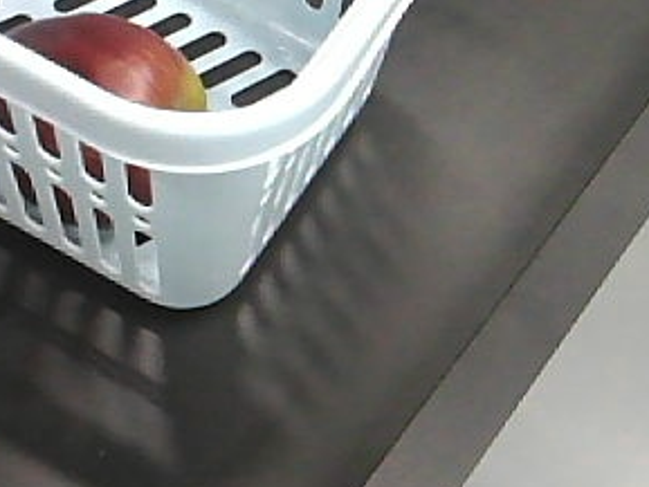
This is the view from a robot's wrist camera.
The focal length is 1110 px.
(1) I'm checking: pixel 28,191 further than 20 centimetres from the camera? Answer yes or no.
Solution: yes
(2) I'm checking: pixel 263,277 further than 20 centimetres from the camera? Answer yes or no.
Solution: yes
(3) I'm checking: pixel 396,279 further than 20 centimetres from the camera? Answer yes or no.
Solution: yes
